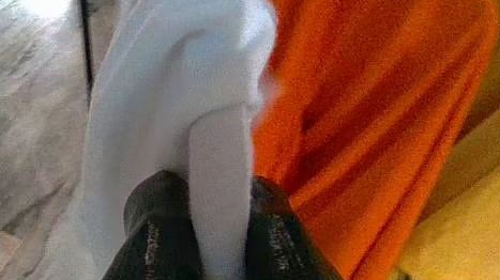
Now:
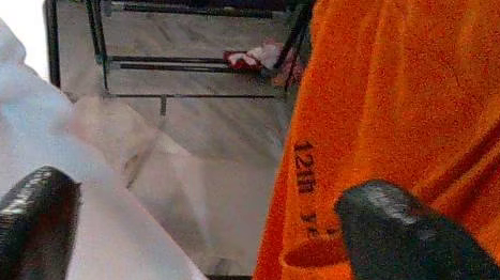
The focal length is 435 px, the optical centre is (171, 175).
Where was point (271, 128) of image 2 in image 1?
hidden
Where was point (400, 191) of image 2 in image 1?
on the gripper
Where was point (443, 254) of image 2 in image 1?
on the gripper
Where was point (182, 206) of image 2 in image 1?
hidden
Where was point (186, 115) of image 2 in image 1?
hidden
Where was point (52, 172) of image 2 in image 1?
on the gripper
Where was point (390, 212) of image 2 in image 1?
on the gripper
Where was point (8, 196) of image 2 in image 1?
on the gripper
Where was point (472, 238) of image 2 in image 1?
on the gripper
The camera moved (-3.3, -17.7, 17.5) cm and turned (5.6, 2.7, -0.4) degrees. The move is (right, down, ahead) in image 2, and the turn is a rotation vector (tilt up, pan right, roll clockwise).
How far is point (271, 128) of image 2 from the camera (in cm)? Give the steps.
Match in image 1: hidden, so can't triangulate
Estimated depth ≈ 114.4 cm
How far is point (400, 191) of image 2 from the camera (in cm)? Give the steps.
Match in image 1: it moves with the camera, so can't triangulate
Estimated depth ≈ 8.8 cm
